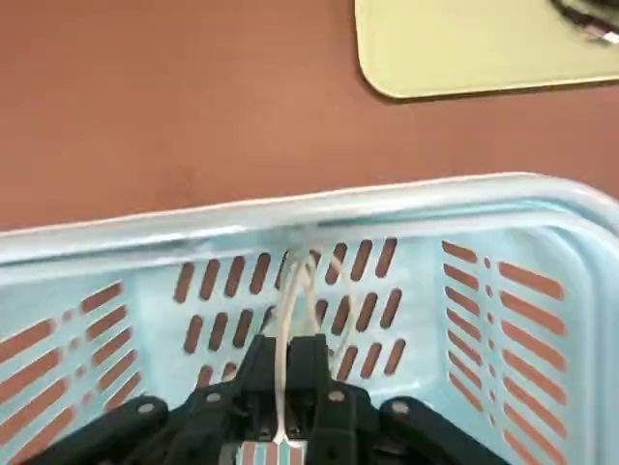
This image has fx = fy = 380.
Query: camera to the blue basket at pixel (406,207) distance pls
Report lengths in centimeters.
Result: 14.0 centimeters
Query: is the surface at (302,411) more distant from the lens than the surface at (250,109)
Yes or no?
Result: no
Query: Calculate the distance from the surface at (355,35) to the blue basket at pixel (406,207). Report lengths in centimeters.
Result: 21.1 centimeters
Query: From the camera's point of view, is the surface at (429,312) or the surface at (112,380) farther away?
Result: the surface at (429,312)
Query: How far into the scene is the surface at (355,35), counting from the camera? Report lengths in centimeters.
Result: 29.2 centimeters
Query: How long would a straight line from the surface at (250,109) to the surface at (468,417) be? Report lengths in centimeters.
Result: 30.2 centimeters
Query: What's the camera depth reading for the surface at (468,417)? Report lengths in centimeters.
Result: 29.9 centimeters
